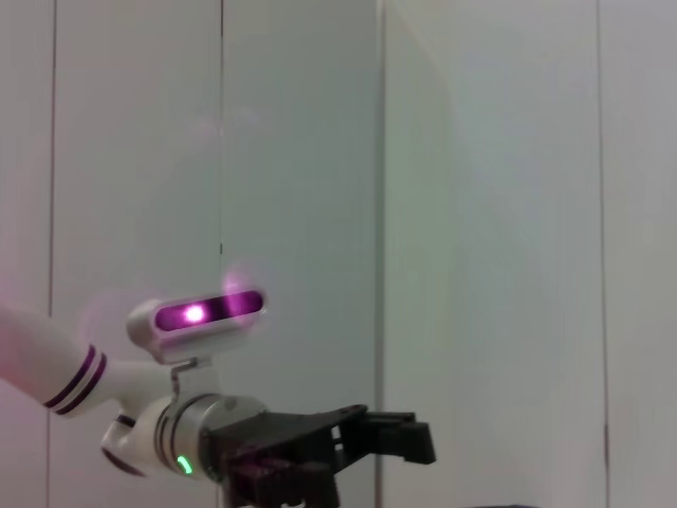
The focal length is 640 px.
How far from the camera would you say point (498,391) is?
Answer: approximately 93.9 centimetres
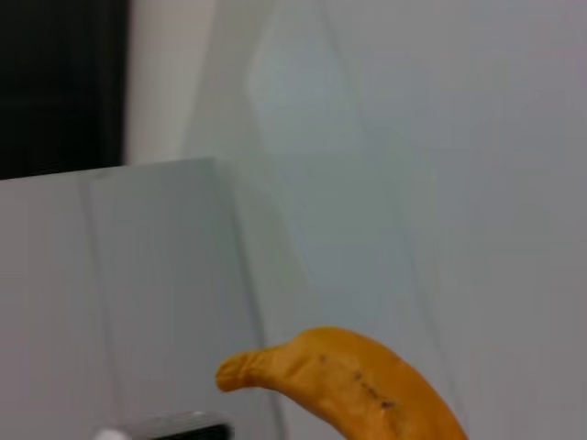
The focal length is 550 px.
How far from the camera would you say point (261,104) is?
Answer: approximately 106.1 centimetres
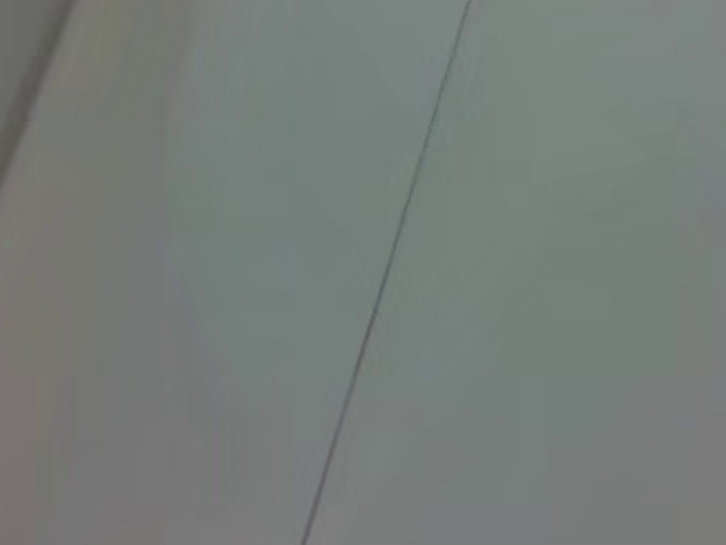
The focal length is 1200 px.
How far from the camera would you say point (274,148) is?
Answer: approximately 89.6 centimetres
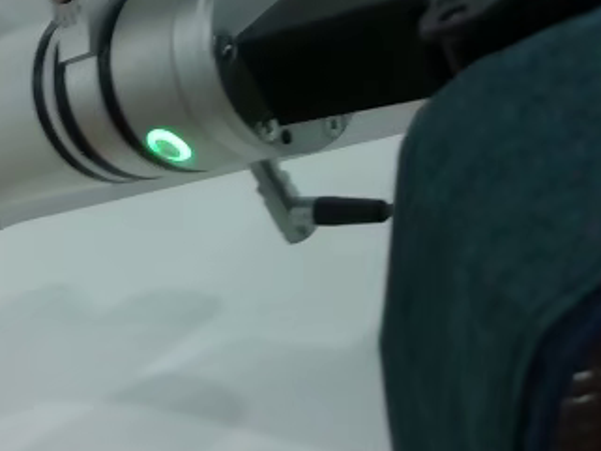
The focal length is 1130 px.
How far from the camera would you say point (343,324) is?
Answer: approximately 49.2 centimetres
